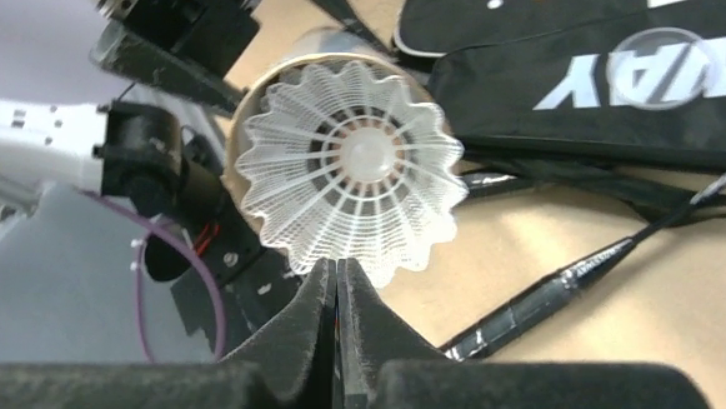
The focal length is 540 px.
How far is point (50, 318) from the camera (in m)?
0.66
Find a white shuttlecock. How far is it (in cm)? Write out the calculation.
Position in the image: (356, 190)
Edges: (244, 151), (466, 191)
Apparent size = √((466 - 244)² + (191 - 151)²) = 226 px
Real size ≈ 6.4 cm
Distance from the camera = focal length · real size / apparent size = 540 · 6.4 / 226 = 15.3 cm
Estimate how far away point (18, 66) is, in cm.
68.6
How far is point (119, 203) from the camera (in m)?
0.61
